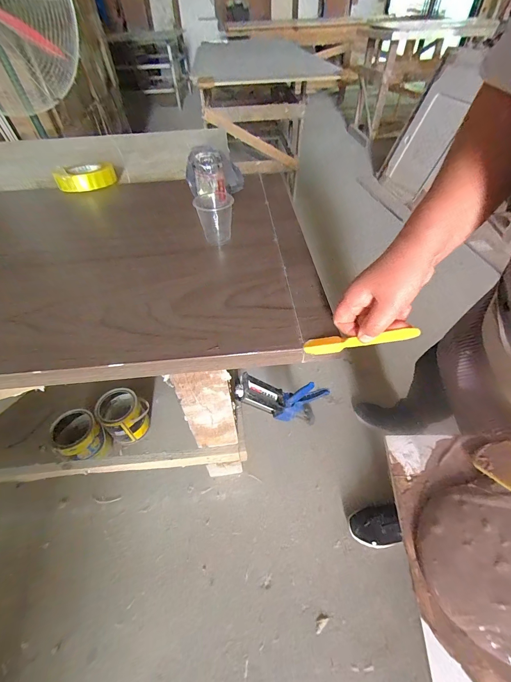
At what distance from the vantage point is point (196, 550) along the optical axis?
0.892 metres

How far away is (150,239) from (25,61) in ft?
4.386

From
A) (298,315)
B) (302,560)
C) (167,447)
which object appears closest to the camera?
(298,315)

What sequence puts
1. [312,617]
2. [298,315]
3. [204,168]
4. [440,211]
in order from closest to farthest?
[440,211] → [298,315] → [204,168] → [312,617]

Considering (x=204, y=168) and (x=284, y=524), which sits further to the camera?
(x=284, y=524)

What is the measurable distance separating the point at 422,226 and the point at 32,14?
1.570m

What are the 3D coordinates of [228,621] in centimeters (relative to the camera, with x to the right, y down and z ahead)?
(-7.1, 74.1, 78.8)

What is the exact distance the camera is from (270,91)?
78.03 inches

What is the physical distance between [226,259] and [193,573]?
2.934ft

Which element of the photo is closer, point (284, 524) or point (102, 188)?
point (102, 188)

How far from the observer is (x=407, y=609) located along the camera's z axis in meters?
0.792

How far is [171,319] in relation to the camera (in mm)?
393

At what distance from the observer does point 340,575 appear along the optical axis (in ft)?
2.796

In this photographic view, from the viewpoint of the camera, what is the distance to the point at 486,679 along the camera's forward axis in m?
0.173

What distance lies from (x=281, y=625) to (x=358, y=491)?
1.357ft

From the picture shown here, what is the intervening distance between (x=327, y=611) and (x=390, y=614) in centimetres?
16.5

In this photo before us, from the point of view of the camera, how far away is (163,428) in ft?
3.686

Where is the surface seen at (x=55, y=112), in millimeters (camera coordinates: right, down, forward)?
(-931, -1063, 1386)

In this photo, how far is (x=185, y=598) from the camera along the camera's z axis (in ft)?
2.696

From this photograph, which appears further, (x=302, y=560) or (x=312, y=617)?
(x=302, y=560)

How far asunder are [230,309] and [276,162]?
2463mm

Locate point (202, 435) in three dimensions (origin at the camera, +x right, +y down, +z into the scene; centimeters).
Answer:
(-13.9, 25.1, 78.5)

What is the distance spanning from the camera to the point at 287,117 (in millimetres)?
2203
